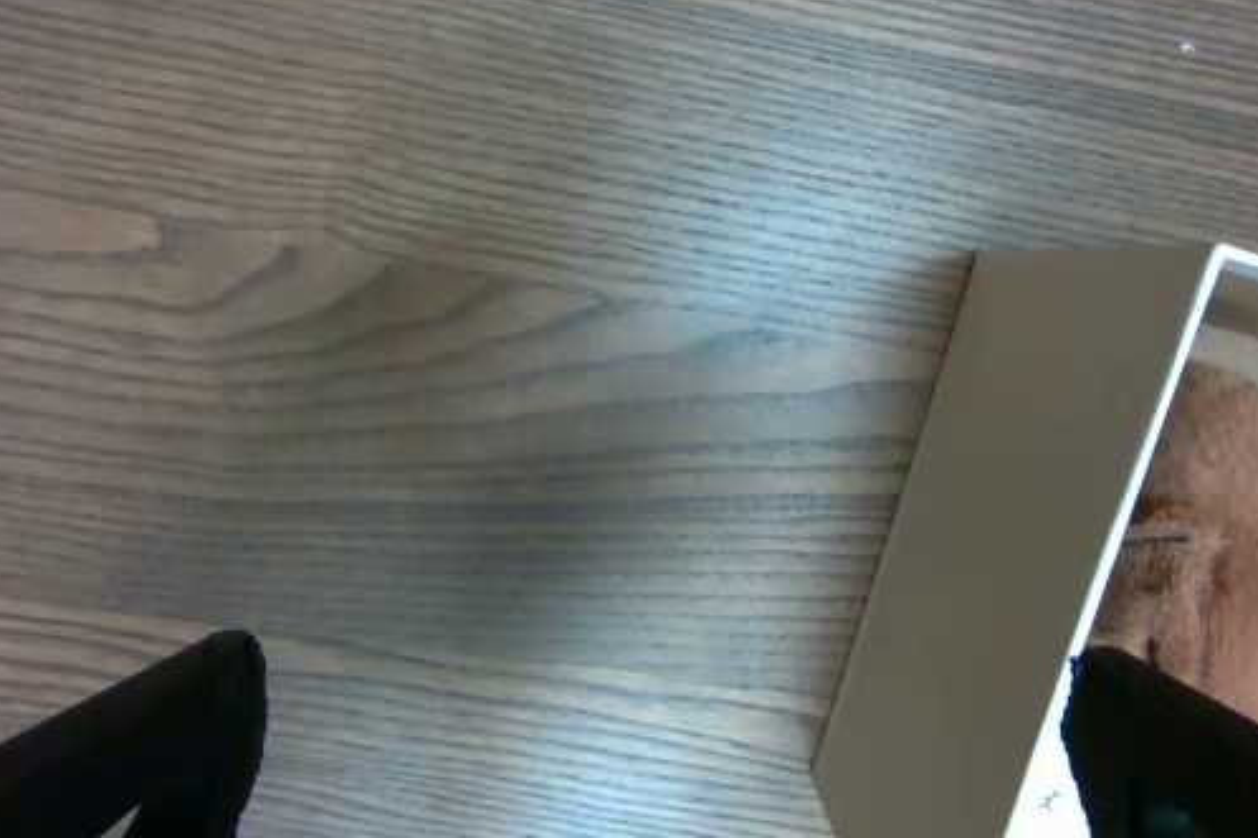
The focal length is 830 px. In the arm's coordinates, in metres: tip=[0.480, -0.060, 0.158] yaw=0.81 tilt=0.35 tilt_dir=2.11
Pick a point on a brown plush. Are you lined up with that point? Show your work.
Brown plush: pixel (1244, 583)
Spot straight below the gripper: (618, 428)
Gap right in the image ≈ 0.127 m
Gap up in the image ≈ -0.016 m
Image right, in the arm's axes = (cos(yaw), sin(yaw)) = (cos(0.81), sin(0.81)) = (0.689, 0.724)
Image up, in the arm's axes = (-sin(yaw), cos(yaw)) = (-0.724, 0.689)
Move = gap right * image right + gap up * image up = 0.127 * (0.689, 0.724) + (-0.016) * (-0.724, 0.689) = (0.099, 0.081) m
Target = tip + move = (0.480, -0.060) + (0.099, 0.081) = (0.579, 0.021) m
Length of the move = sqrt(0.099^2 + 0.081^2) = 0.128 m
Lined up (within 0.02 m)? 0.128 >= 0.02, so no
